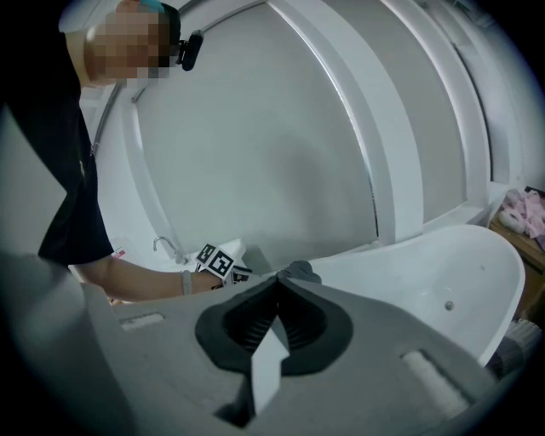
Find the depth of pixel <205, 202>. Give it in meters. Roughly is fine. 0.84 meters
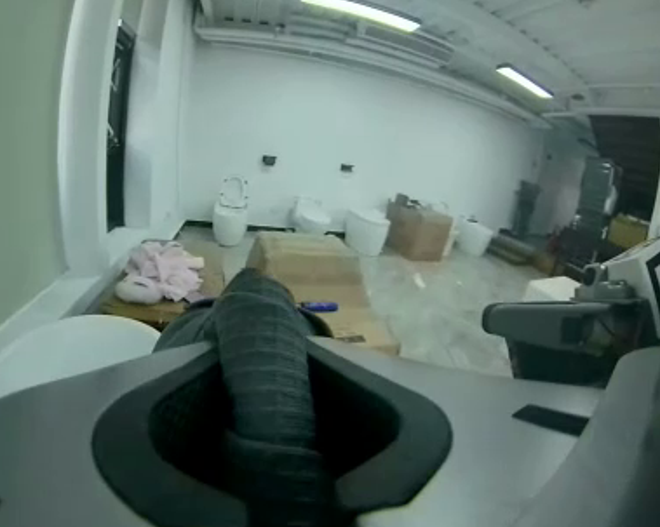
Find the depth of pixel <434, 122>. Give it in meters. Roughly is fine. 3.76 meters
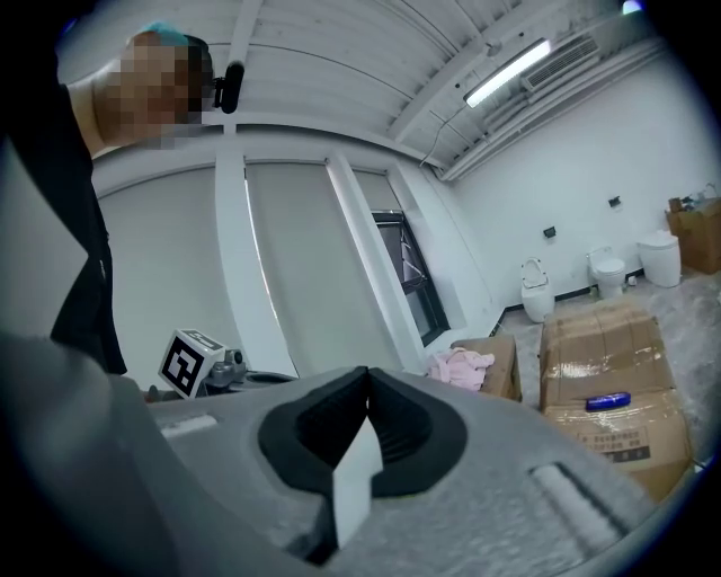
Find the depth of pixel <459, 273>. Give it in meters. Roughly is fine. 1.89 meters
